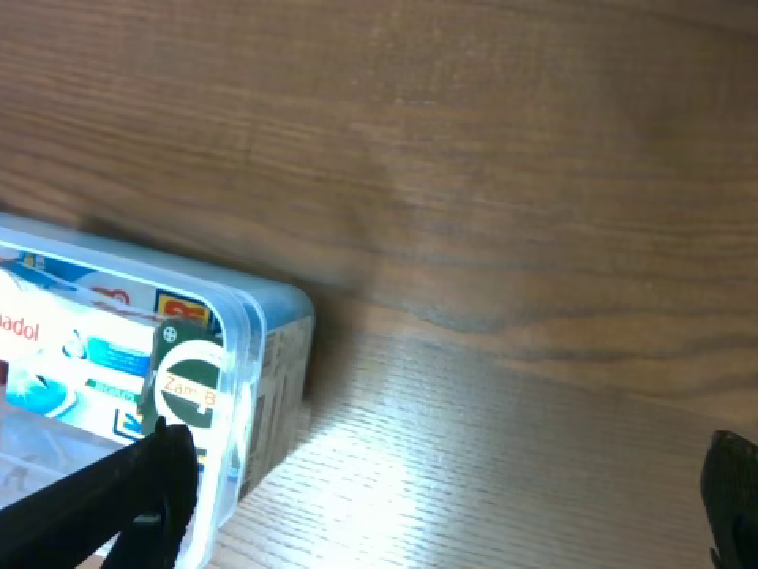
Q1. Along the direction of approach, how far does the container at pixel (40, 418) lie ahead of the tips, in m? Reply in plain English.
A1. For the fingertips to be even with the container at pixel (40, 418), the arm must advance 0.205 metres.

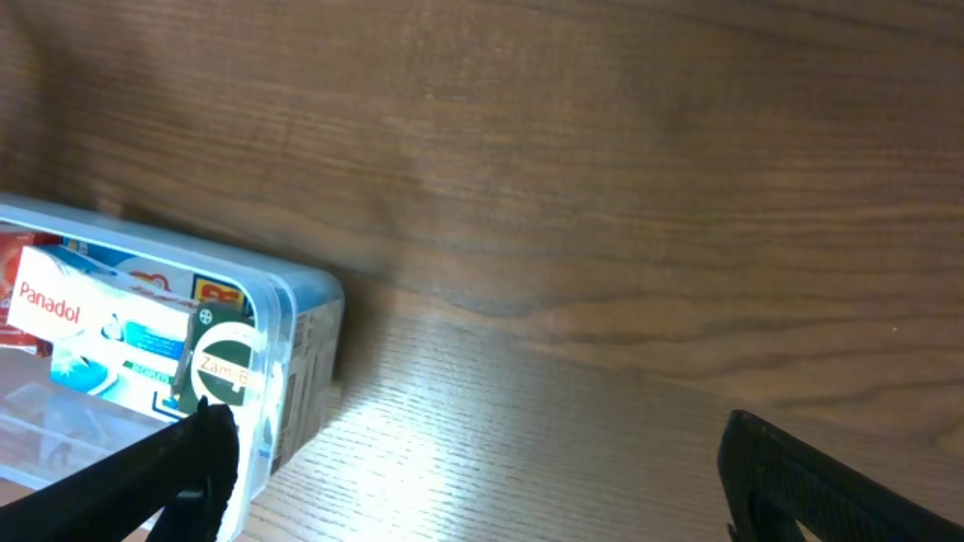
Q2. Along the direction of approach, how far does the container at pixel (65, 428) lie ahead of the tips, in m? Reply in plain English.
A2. For the fingertips to be even with the container at pixel (65, 428), the arm must advance 0.174 metres.

